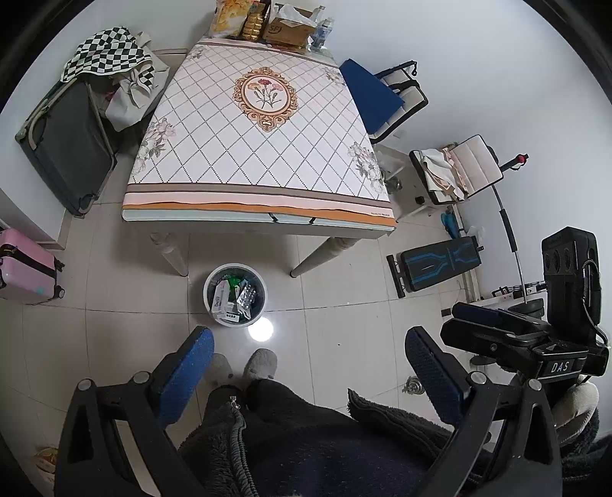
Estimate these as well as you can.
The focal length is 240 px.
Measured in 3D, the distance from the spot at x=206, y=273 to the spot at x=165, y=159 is 0.71 m.
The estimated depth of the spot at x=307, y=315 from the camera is 1.19 m.
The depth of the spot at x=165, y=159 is 0.42 m.
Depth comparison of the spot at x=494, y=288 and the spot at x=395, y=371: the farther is the spot at x=494, y=288.
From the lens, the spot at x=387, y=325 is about 1.37 m away.
